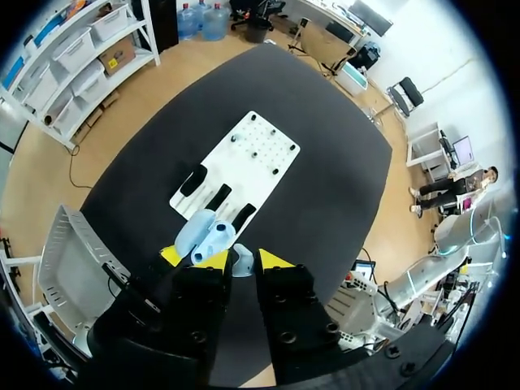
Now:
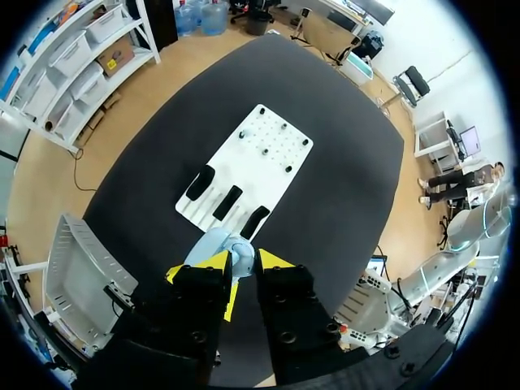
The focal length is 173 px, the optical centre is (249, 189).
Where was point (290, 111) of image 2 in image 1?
[280, 118]
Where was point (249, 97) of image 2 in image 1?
[242, 104]
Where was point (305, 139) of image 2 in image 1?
[293, 144]
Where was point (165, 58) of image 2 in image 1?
[165, 61]
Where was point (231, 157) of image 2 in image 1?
[222, 158]
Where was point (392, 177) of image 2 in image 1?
[378, 183]
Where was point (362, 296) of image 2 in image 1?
[348, 298]
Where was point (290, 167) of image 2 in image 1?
[277, 170]
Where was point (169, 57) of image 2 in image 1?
[169, 60]
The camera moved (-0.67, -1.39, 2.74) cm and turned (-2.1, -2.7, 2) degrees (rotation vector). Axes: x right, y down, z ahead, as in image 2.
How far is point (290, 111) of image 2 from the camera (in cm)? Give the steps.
In image 1: (280, 118)
Lens distortion: too large to triangulate
Depth ≈ 38.4 cm
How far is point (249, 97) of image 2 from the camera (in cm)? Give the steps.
In image 1: (242, 104)
Lens distortion: too large to triangulate
Depth ≈ 37.5 cm
